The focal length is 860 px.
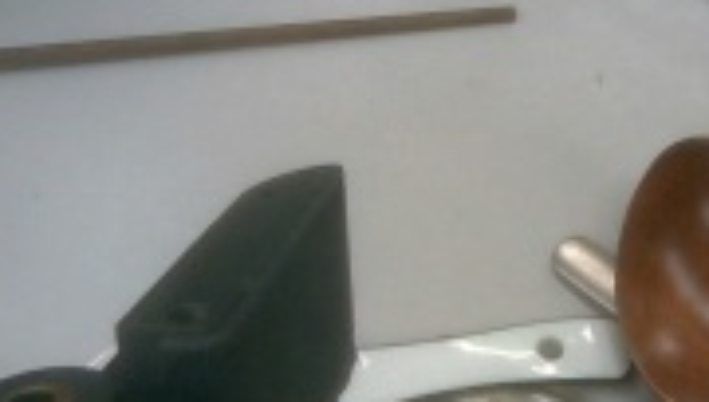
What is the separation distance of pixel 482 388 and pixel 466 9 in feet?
0.427

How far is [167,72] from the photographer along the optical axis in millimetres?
305

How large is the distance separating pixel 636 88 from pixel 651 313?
0.083m

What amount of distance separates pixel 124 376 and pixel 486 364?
0.140m

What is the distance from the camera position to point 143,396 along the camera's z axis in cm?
7.2

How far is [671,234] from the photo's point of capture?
19.0 cm

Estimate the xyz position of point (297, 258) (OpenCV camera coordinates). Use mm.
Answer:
(-5, 5, 85)

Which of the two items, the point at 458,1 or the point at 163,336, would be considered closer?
the point at 163,336

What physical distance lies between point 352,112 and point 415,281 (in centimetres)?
6.4

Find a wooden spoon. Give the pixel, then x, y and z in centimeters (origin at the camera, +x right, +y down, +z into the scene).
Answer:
[703, 269], at (7.9, 1.6, 18.4)

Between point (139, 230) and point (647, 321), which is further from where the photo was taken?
point (139, 230)

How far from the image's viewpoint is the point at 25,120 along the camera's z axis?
1.030 ft

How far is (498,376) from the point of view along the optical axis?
199 mm

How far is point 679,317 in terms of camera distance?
183 mm

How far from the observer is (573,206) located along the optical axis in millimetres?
230

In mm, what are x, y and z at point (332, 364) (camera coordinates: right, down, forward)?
(-2, 18, 96)

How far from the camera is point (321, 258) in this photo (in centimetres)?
9.1
